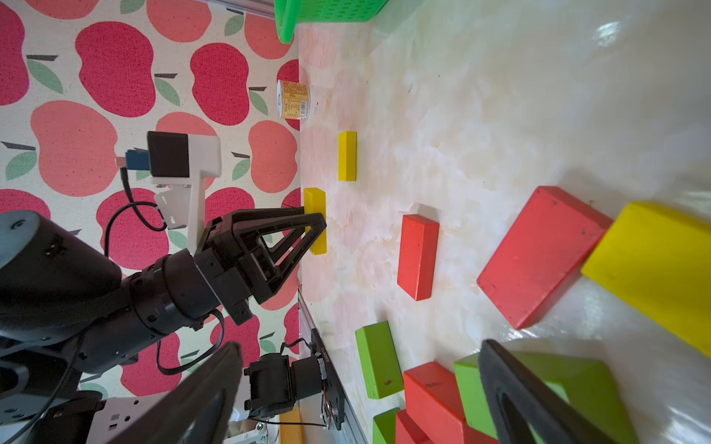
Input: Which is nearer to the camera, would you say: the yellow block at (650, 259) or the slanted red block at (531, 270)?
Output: The yellow block is the nearer one.
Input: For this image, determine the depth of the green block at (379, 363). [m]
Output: About 0.246 metres from the camera.
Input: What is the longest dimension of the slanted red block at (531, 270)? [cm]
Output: I'd put the slanted red block at (531, 270) at 6.2 centimetres.
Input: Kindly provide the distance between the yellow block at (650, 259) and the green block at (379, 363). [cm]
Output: Around 21.9 centimetres.
